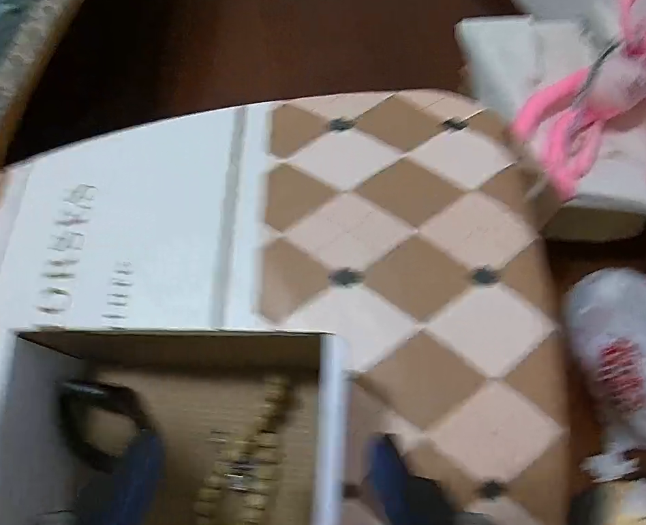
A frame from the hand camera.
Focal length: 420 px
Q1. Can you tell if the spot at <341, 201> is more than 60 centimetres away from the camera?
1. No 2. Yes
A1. 1. No

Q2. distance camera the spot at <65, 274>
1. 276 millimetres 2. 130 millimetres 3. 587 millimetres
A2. 1. 276 millimetres

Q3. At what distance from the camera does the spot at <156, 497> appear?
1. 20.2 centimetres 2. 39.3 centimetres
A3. 1. 20.2 centimetres

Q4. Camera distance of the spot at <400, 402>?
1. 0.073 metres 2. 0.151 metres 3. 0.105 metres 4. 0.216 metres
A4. 4. 0.216 metres

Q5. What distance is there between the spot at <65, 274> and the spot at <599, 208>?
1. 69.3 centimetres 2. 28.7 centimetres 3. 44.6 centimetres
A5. 1. 69.3 centimetres

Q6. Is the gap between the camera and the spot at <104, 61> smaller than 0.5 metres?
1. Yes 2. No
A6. 2. No

